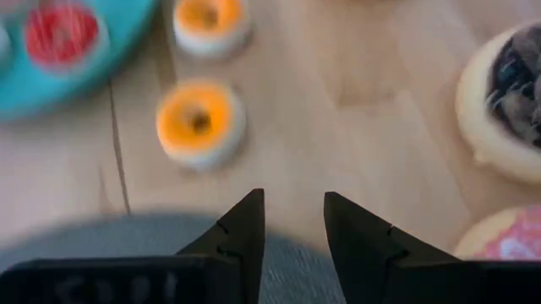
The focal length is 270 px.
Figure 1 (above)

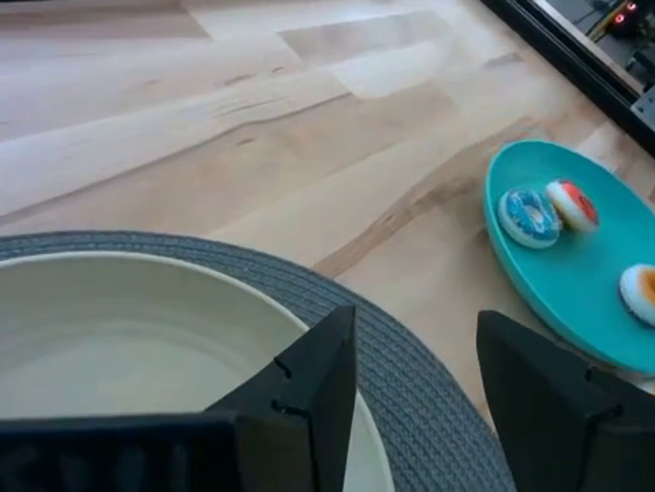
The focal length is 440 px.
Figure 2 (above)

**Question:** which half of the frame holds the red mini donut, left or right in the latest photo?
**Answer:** Right.

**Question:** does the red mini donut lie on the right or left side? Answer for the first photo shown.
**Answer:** Left.

